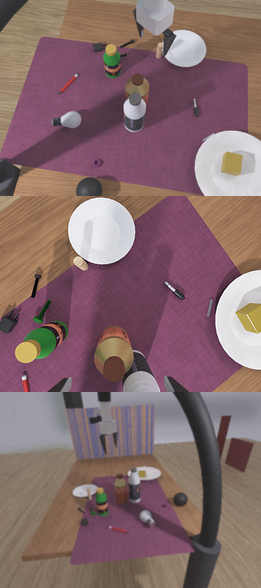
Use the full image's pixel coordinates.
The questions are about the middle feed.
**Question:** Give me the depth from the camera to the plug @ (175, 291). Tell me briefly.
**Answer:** About 37 cm.

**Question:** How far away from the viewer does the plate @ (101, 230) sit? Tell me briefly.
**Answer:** Maybe 36 cm.

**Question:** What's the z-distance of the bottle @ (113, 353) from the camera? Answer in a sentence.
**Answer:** It's roughly 24 cm from the lens.

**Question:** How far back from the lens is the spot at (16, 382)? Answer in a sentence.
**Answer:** I'd say 35 cm.

